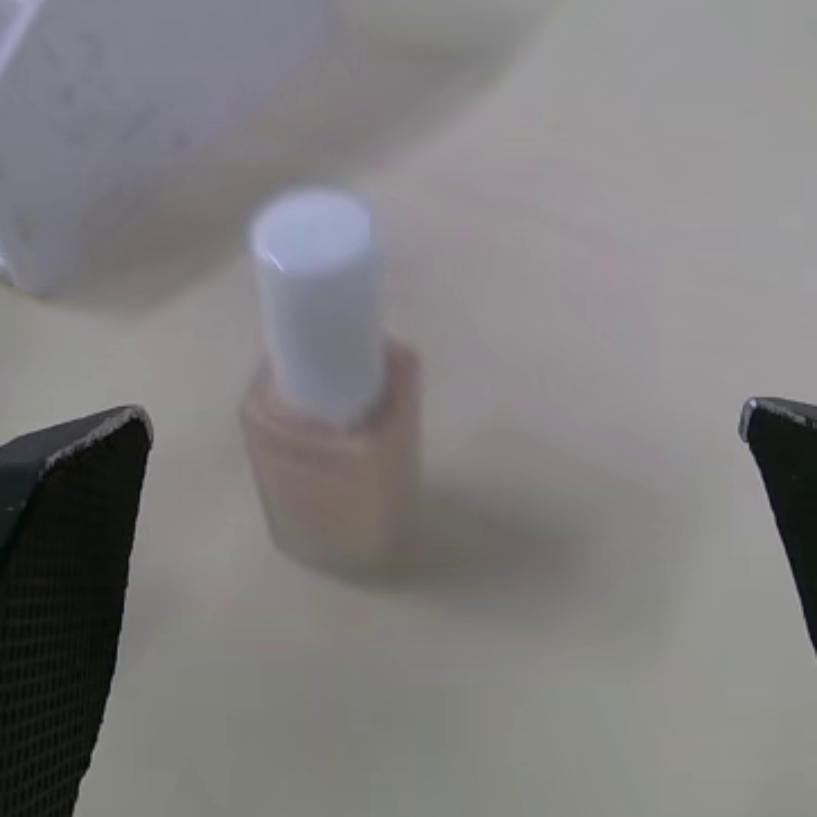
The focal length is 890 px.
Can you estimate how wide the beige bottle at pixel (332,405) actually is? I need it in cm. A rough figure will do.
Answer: Looks like 4 centimetres.
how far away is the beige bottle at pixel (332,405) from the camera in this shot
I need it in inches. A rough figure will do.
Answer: Approximately 7 inches.
